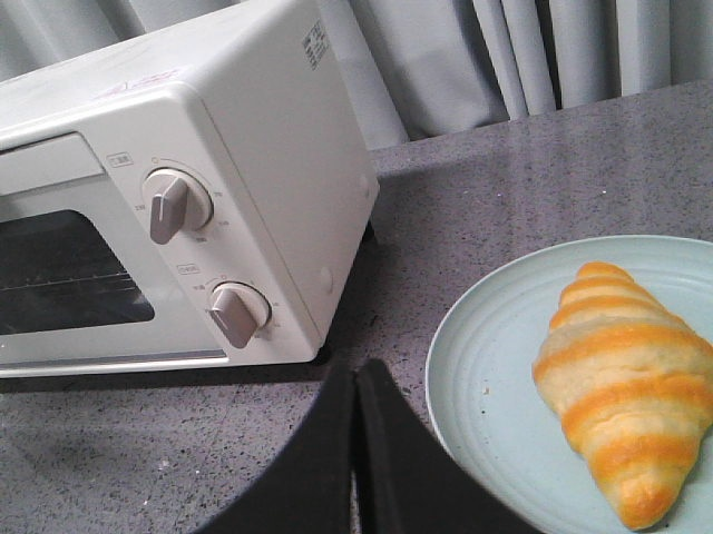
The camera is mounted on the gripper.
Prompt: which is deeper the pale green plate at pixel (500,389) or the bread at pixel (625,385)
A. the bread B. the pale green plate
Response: B

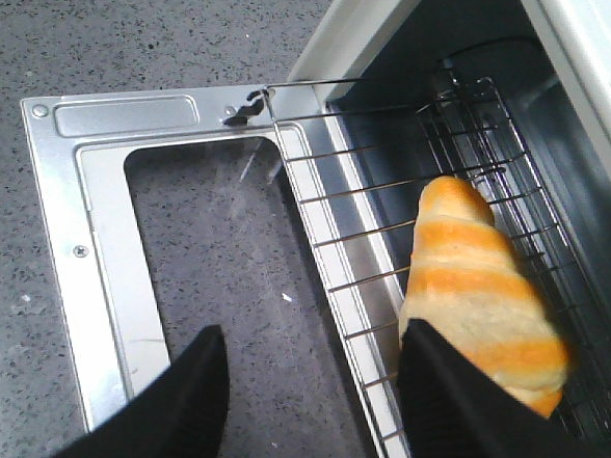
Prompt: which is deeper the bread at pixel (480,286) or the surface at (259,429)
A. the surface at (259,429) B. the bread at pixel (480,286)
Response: A

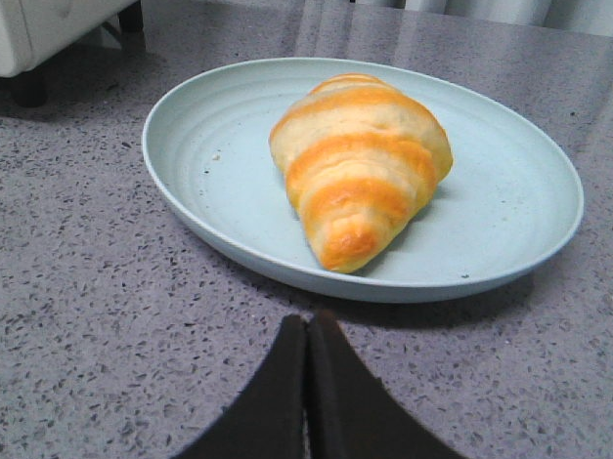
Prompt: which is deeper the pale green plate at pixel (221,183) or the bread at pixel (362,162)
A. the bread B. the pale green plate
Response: B

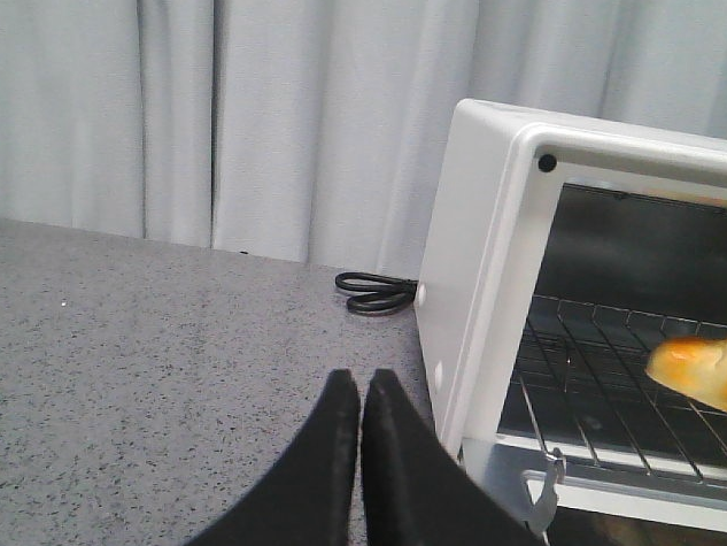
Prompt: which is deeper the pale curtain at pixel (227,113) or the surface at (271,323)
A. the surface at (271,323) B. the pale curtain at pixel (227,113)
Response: B

